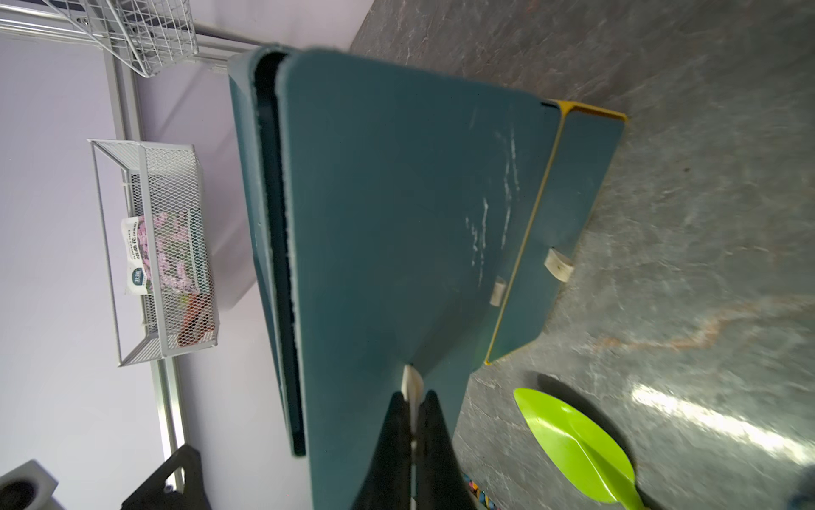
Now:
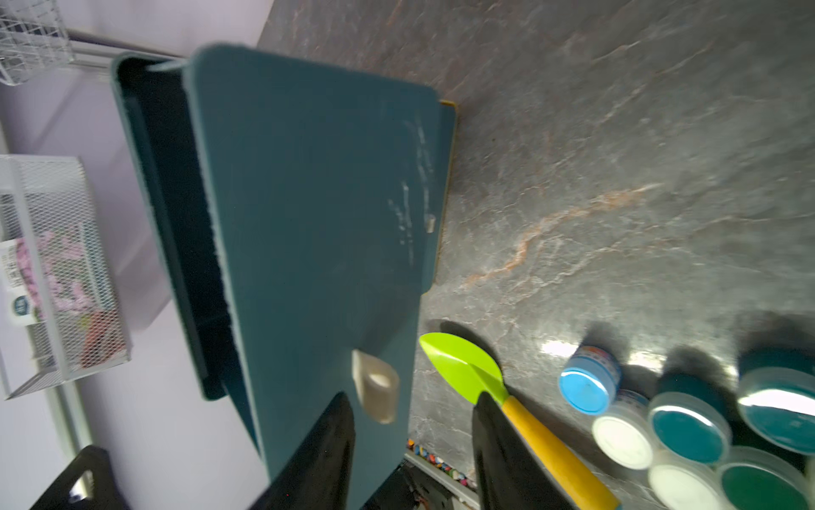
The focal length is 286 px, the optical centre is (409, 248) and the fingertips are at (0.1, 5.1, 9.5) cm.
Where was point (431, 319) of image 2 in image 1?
[530, 370]
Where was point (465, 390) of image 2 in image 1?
[569, 470]
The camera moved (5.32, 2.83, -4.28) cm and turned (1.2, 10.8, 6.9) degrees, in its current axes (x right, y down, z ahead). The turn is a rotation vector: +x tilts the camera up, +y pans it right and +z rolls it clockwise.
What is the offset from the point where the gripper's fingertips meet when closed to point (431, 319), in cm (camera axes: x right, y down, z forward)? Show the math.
In image 1: (530, 370)
Lens distortion: small
With the camera's turn undone = (530, 370) rotated by (-1.2, -10.8, -6.9) degrees = (484, 358)
Parallax in x = 484 − 431 = 53 px
Pixels from centre = 484 − 409 = 75 px
Depth = (focal length × move right − pixels from centre × move ahead) ÷ parallax = (286 × 5.32 − 75 × (-4.28)) ÷ 53 = (1521.52 − (-321)) ÷ 53 = 1842.52 ÷ 53 = 34.8 cm
Right of the camera ≈ 2.6 cm
Down from the camera ≈ 8.0 cm
From the fingertips = (right, down, depth) − fingertips = (2.6, 8.0, 34.8) − (0.1, 5.1, 9.5) = (2.5, 2.9, 25.3) cm
Is that point where the fingertips would close? no
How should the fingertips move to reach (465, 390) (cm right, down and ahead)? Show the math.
In image 1: (569, 470)
Lens distortion: small
With the camera's turn undone = (569, 470) rotated by (-1.2, -10.8, -6.9) degrees = (529, 443)
Parallax in x = 529 − 465 = 64 px
Pixels from centre = 529 − 409 = 120 px
Depth = (focal length × move right − pixels from centre × move ahead) ÷ parallax = (286 × 5.32 − 120 × (-4.28)) ÷ 64 = (1521.52 − (-513.6)) ÷ 64 = 2035.12 ÷ 64 = 31.8 cm
Right of the camera ≈ 6.2 cm
Down from the camera ≈ 14.7 cm
From the fingertips = (right, down, depth) − fingertips = (6.2, 14.7, 31.8) − (0.1, 5.1, 9.5) = (6.1, 9.6, 22.3) cm
Is that point where the fingertips would close? no
